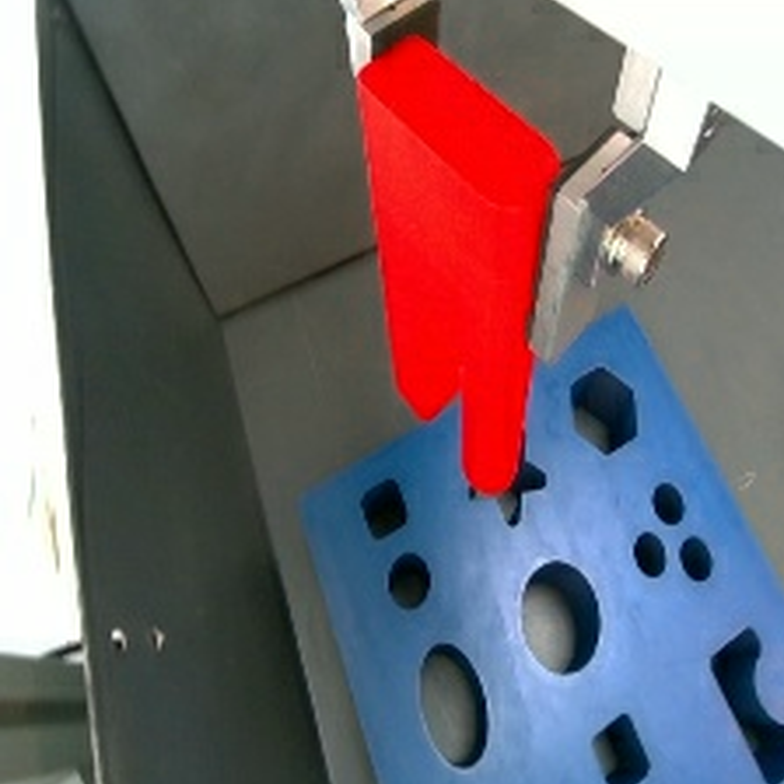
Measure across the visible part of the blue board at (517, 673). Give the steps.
Actual size: about 22.6 cm
Opposite edges: (373, 752), (754, 545)
Size in pixels = sqrt((754 - 373)^2 + (752 - 545)^2) = 434 px
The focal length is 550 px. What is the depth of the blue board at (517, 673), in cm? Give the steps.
Depth = focal length * actual size / size in pixels = 550 * 22.6 / 434 = 28.6 cm
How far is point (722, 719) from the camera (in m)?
0.279
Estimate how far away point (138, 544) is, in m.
0.234
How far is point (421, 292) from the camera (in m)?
0.154
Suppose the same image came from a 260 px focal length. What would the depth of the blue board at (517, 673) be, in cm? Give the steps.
Depth = focal length * actual size / size in pixels = 260 * 22.6 / 434 = 13.5 cm
